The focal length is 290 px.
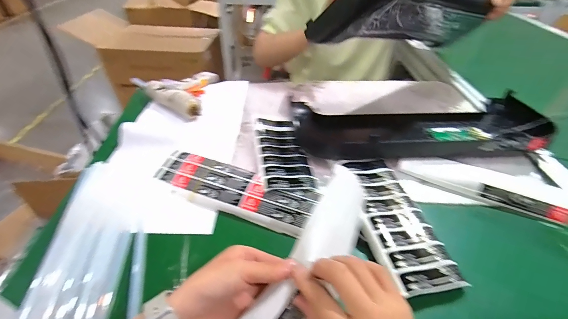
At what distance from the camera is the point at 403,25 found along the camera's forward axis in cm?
55.0

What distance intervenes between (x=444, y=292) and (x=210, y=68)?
186.0 centimetres

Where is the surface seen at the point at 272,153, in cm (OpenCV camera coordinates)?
(-2.1, -1.0, 51.1)

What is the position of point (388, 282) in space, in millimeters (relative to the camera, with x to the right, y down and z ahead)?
(88, 103, 245)

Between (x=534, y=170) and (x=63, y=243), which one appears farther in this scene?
(x=534, y=170)

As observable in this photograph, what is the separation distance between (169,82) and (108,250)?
1.463ft

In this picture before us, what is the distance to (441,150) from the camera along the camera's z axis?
1.674 ft

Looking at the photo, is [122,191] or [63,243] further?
[122,191]

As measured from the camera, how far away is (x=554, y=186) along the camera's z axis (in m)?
0.49

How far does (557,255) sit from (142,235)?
571 mm

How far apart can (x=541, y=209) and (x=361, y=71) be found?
2.117ft

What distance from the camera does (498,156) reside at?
54.6cm

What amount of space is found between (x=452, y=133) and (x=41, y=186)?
3.917 ft

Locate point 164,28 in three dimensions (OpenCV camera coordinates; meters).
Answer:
(-1.004, -1.105, 2.465)

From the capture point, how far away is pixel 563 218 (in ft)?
1.41

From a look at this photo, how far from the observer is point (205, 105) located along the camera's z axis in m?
0.69

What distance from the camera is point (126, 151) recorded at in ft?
1.75

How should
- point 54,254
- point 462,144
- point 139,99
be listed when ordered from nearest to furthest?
point 54,254
point 462,144
point 139,99

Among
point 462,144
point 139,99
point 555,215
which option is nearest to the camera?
point 555,215

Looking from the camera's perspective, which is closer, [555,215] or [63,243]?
[63,243]

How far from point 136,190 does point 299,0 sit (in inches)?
25.90

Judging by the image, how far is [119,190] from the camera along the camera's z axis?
0.45m

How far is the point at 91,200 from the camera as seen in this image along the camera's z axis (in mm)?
422
